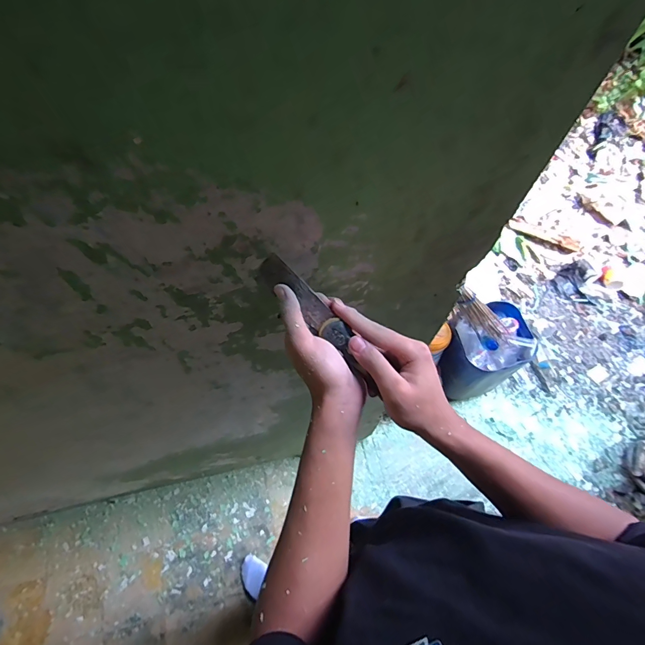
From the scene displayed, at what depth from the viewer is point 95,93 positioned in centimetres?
20.0

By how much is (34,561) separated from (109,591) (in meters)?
0.30

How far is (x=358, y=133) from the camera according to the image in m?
0.26

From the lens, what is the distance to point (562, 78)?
0.25 metres

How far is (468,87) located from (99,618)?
169.0cm

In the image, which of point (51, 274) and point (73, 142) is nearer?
point (73, 142)

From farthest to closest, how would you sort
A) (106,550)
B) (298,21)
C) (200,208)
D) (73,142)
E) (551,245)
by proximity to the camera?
(551,245) > (106,550) > (200,208) > (73,142) > (298,21)

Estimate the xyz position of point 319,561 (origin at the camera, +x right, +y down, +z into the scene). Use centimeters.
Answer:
(-0.3, 22.0, 33.4)

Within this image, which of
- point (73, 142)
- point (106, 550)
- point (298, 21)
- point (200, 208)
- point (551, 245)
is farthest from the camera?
point (551, 245)

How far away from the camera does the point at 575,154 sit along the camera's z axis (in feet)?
7.53

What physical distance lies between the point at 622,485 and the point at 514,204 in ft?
5.36

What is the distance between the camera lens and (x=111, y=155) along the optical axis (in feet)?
0.76

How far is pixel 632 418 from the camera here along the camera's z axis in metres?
1.60

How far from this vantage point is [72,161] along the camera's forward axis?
0.755 ft

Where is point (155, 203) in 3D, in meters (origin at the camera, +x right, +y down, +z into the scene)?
(-0.125, -0.089, 0.272)

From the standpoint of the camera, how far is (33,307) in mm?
342

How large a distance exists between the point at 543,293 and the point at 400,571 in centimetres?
192.0

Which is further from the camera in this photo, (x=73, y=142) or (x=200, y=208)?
(x=200, y=208)

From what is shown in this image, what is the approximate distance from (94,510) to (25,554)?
0.24m

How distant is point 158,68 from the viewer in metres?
0.20

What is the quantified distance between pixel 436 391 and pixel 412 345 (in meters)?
0.05

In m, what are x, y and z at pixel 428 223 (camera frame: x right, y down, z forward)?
(0.105, -0.098, 0.359)
